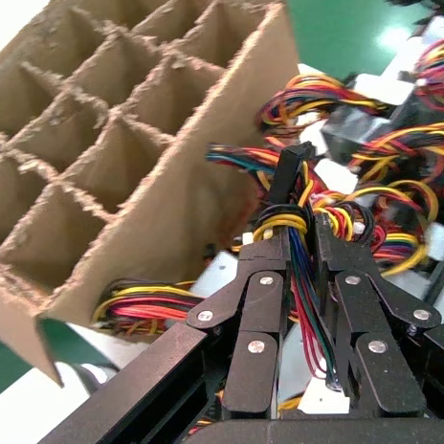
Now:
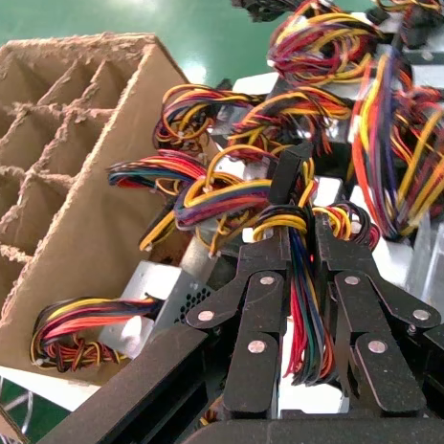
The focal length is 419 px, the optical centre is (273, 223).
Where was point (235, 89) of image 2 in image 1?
[360, 87]
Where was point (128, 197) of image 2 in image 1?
[214, 170]
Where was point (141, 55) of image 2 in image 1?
[261, 11]
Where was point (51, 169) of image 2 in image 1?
[138, 115]
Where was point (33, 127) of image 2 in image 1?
[121, 54]
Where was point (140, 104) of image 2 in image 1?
[251, 71]
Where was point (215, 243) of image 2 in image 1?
hidden
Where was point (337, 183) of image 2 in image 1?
out of view
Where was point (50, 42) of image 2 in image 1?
out of view
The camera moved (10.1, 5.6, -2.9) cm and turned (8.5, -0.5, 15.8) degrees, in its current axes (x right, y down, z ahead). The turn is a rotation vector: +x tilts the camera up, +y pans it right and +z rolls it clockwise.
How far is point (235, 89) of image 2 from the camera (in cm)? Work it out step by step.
Same point in image 1: (360, 87)
Lens distortion: small
Corrected for the turn = (360, 87) rotated by (-8.5, 0.5, -15.8) degrees = (330, 134)
Parallax in x = 330 - 235 = 95 px
Pixels from centre = 330 - 273 = 57 px
Depth = (focal length * move right - pixels from centre * move ahead) / parallax = (419 * 10.1 - 57 * (-2.9)) / 95 = (4231.9 - (-165.3)) / 95 = 4397.2 / 95 = 46.3 cm
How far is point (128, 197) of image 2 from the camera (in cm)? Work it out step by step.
Same point in image 1: (214, 170)
Lens distortion: small
Corrected for the turn = (214, 170) rotated by (-8.5, 0.5, -15.8) degrees = (214, 249)
Parallax in x = 214 - 128 = 86 px
Pixels from centre = 214 - 273 = -59 px
Depth = (focal length * move right - pixels from centre * move ahead) / parallax = (419 * 10.1 - (-59) * (-2.9)) / 86 = (4231.9 - 171.1) / 86 = 4060.8 / 86 = 47.2 cm
